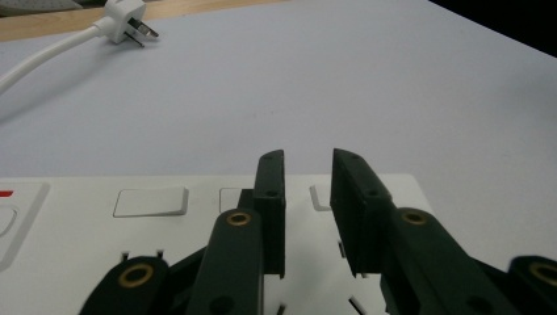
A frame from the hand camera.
From this vantage point, how far off is point column 532, row 179?
A: 20.8 centimeters
B: 30.6 centimeters
=> A: 20.8 centimeters
Please identify which of point column 359, row 93 and point column 489, row 260 is nearest the camera.
A: point column 359, row 93
B: point column 489, row 260
=> B: point column 489, row 260
Estimate how far point column 532, row 179 lies from point column 489, row 260 in the physical scene.
A: 9.5 centimeters
B: 38.0 centimeters
C: 4.8 centimeters
D: 19.0 centimeters
=> A: 9.5 centimeters
Give the depth of point column 153, row 218 relative to the camera.
A: 12.0 centimeters
B: 17.9 centimeters
C: 26.7 centimeters
=> A: 12.0 centimeters
How far back from the lens is point column 158, row 268?
A: 2.9 centimeters
B: 1.4 centimeters
C: 6.1 centimeters
=> C: 6.1 centimeters
What is the distance between the camera and point column 302, row 89?
A: 24.3 centimeters
B: 50.1 centimeters
=> A: 24.3 centimeters
depth from camera for point column 145, row 200
A: 20.2 centimeters
B: 12.4 centimeters
=> B: 12.4 centimeters
